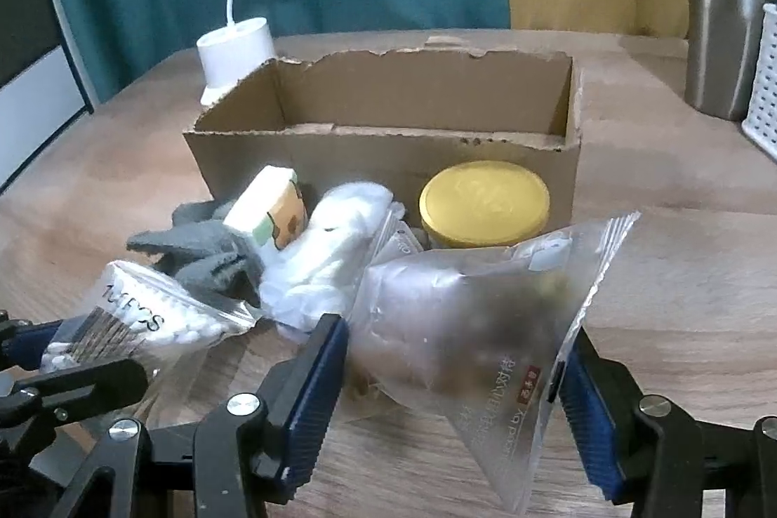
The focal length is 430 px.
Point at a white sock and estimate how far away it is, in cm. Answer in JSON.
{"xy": [330, 253], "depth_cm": 19.2}
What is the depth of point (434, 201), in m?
0.190
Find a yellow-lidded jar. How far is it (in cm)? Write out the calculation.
Pixel: (485, 204)
Opposite edges: (417, 207), (550, 200)
Apparent size = √((550 − 417)² + (207 − 200)²) = 133 px
Physical size ≈ 5.8 cm
Depth = focal length × physical size / apparent size = 430 × 5.8 / 133 = 18.8 cm
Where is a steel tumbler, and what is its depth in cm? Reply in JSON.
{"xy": [727, 22], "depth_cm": 27.1}
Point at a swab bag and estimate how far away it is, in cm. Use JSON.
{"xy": [152, 320], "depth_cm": 13.5}
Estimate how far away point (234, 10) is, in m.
0.573
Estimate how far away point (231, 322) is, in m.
0.160
